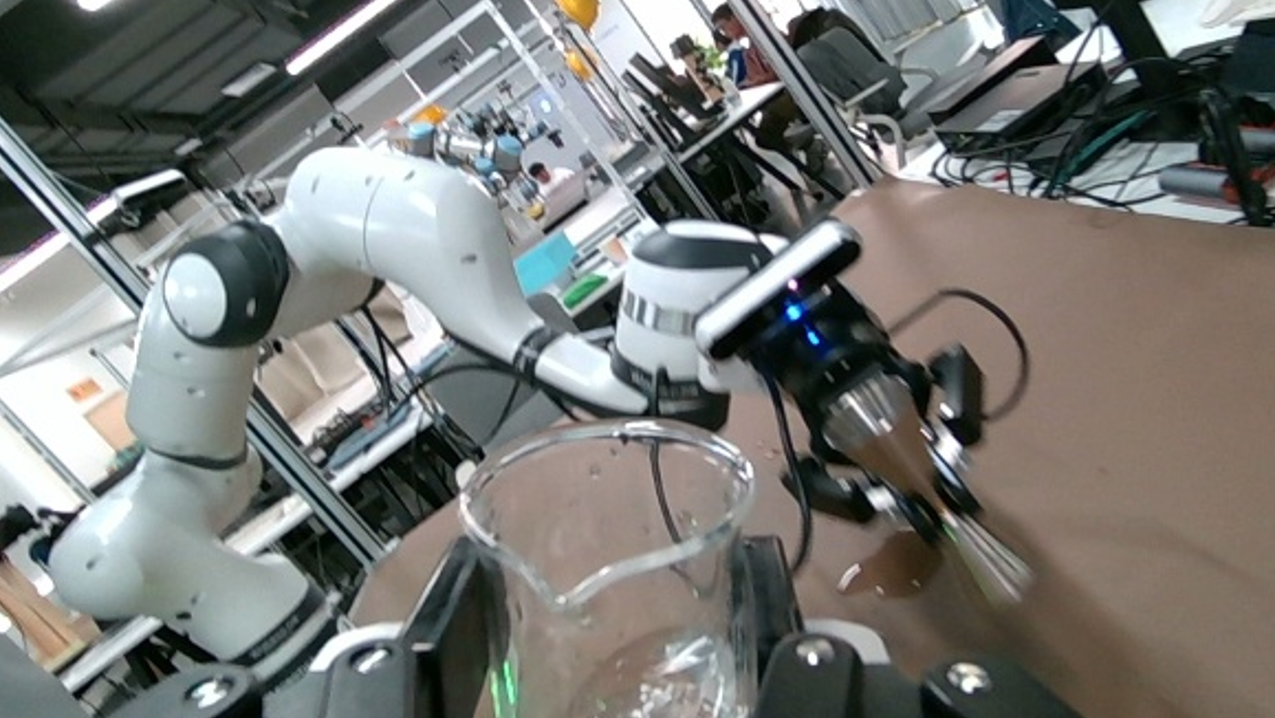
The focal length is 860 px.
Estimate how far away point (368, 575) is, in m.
1.55
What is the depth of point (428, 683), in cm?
11.8
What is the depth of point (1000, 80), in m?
1.49
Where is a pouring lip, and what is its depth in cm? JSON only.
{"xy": [613, 426], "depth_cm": 18.2}
